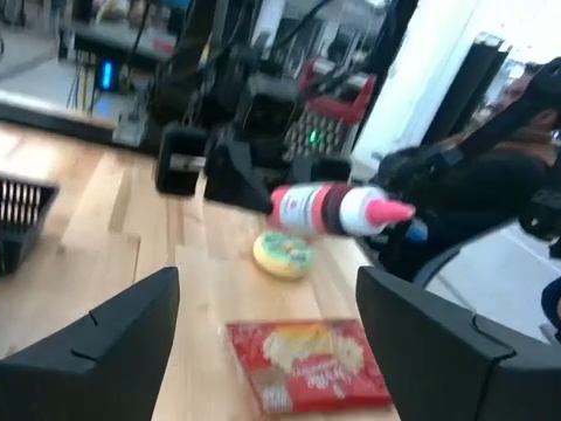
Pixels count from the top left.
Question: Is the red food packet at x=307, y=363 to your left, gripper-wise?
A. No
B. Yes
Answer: A

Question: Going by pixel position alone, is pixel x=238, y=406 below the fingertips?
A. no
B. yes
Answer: B

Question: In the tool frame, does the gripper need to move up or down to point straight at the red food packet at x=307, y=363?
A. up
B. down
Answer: B

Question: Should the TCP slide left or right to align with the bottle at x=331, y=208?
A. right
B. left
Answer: A

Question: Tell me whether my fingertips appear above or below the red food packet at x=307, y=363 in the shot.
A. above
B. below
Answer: A

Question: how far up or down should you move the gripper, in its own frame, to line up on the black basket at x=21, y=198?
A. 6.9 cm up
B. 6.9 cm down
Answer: B

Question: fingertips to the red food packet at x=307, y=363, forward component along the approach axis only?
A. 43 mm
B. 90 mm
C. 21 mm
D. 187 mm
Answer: D

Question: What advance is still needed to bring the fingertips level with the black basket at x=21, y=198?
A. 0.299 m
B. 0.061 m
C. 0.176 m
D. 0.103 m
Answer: A

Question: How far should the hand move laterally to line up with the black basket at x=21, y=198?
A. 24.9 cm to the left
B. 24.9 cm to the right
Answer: A

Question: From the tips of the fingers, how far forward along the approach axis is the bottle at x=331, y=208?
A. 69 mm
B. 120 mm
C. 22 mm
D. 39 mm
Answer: B

